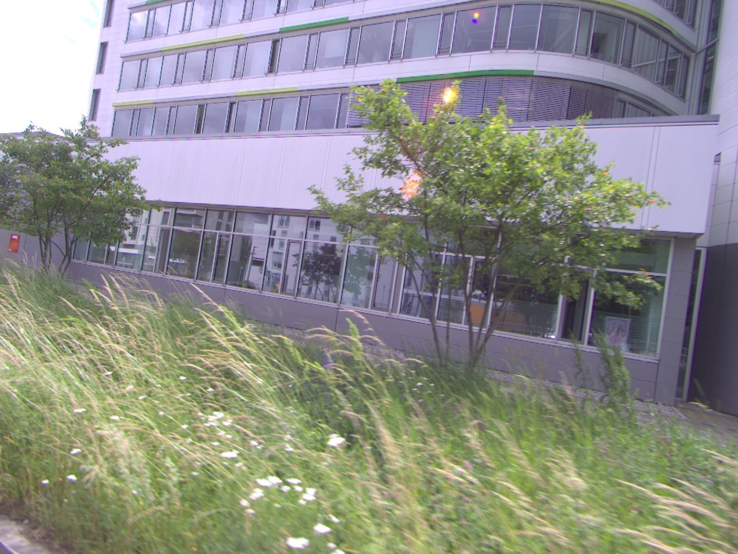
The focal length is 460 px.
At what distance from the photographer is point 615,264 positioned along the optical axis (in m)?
5.20

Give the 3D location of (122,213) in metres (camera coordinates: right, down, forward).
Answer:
(-5.45, -1.34, 9.86)

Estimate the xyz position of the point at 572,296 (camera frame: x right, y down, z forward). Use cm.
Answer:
(263, 24, 602)

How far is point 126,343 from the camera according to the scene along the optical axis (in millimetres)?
5260

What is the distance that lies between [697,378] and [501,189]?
926 centimetres

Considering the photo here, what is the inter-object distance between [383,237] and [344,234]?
107 cm

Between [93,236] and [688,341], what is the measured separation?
1420 cm

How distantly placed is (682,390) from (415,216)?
1037 centimetres

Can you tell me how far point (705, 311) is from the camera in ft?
37.3

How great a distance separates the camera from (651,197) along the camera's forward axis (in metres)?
4.53

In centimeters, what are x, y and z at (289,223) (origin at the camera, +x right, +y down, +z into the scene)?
(-277, -179, 1582)

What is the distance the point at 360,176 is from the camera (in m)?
5.62

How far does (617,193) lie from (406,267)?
2.28 m

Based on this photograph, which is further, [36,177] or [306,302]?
[306,302]

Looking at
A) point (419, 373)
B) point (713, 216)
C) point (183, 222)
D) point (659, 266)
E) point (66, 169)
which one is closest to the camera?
point (419, 373)

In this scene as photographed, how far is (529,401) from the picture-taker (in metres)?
7.99

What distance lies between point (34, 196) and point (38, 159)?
0.72 meters

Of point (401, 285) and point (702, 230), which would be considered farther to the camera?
point (401, 285)

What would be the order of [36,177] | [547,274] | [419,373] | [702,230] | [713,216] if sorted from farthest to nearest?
[713,216] > [702,230] > [36,177] > [547,274] > [419,373]

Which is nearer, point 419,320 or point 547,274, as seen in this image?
point 547,274

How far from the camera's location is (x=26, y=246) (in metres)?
18.6

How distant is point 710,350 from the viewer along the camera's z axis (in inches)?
435

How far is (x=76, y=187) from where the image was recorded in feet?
29.1
